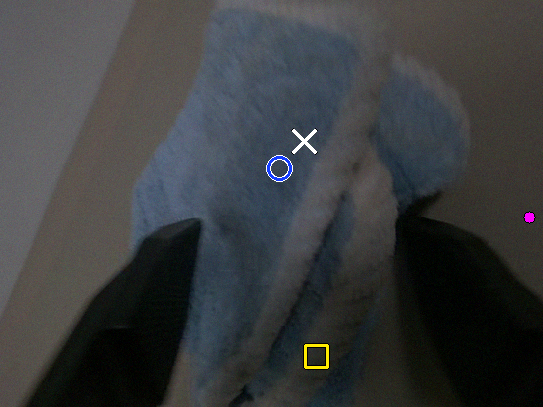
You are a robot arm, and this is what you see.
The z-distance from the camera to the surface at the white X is 8.2 centimetres.
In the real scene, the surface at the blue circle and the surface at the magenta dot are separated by 6.1 centimetres, point to point.
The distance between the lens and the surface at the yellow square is 8.3 centimetres.
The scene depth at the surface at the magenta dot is 7.9 centimetres.
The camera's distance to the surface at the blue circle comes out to 8.6 centimetres.
